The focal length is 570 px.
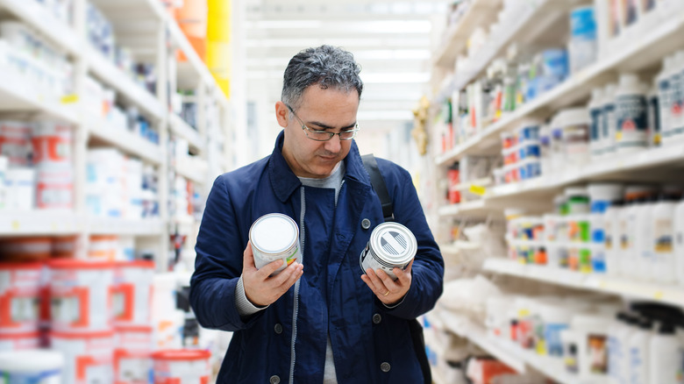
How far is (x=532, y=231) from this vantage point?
2.69 metres

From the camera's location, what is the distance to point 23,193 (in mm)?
1812

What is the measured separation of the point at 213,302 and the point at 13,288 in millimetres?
711

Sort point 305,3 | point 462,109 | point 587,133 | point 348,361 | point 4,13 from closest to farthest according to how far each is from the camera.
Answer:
point 348,361, point 4,13, point 587,133, point 462,109, point 305,3

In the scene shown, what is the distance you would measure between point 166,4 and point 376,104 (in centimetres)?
1082

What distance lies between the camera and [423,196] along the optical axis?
5.40 meters

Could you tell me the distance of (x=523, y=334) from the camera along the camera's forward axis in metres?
2.73

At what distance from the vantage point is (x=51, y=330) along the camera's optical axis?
1.75 metres

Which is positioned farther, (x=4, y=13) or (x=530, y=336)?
(x=530, y=336)

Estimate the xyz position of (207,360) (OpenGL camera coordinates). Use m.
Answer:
(-0.48, -0.60, -2.03)

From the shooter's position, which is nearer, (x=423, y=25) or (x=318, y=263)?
(x=318, y=263)

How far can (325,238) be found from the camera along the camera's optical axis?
1.48 meters

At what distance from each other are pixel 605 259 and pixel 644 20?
0.82 meters

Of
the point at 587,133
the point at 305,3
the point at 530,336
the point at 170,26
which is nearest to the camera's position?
the point at 587,133

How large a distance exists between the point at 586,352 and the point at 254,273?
4.75 feet

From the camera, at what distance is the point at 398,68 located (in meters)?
11.3

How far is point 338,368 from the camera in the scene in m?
1.42

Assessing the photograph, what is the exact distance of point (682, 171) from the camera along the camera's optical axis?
2.04 metres

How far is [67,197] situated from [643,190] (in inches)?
78.2

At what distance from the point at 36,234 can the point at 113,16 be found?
149cm

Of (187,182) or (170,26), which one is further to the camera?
(187,182)

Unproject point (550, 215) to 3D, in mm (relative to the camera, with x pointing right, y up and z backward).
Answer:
(912, -102, -2490)

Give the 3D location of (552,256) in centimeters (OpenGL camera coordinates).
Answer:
(91, -28, -246)
